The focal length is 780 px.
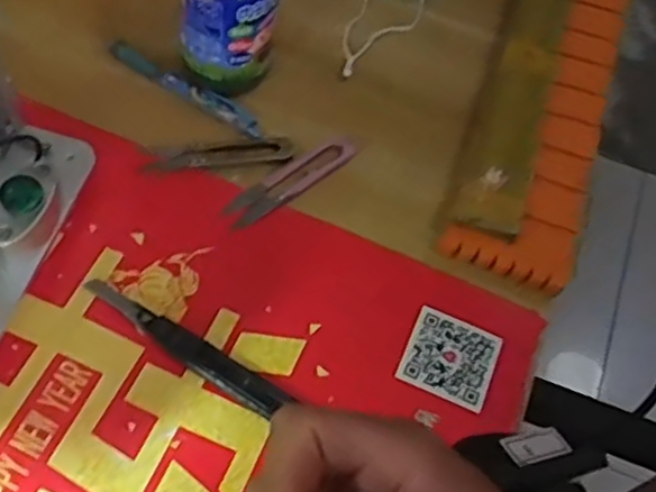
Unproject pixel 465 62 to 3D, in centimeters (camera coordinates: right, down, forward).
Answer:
(10.5, -14.0, 59.9)

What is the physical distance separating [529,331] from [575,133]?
0.162 meters

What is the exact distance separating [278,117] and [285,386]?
0.192m

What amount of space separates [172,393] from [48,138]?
0.579 feet

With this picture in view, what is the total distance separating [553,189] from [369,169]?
12.3cm

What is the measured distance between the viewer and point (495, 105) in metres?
0.536

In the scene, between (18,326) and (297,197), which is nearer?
(18,326)

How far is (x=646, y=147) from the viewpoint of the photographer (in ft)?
4.721

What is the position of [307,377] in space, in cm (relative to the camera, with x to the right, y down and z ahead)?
(-1.2, 7.5, 44.4)

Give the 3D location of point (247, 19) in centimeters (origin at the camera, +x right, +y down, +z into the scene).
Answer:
(-5.0, -14.2, 48.8)

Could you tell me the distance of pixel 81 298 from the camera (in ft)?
1.467

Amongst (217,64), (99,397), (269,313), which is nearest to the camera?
(99,397)

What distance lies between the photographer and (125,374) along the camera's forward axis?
0.430 meters

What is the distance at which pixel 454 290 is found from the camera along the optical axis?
48.4cm

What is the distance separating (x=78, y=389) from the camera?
0.421m

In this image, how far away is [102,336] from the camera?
1.437ft

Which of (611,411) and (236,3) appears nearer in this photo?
(236,3)

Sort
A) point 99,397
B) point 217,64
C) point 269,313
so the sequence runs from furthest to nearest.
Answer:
point 217,64, point 269,313, point 99,397

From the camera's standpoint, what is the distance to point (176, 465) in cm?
40.6

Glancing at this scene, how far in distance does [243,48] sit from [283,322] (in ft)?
0.599

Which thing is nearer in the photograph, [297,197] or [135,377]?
[135,377]

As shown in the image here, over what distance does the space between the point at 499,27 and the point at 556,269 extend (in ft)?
0.718

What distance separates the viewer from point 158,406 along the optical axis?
0.423 metres
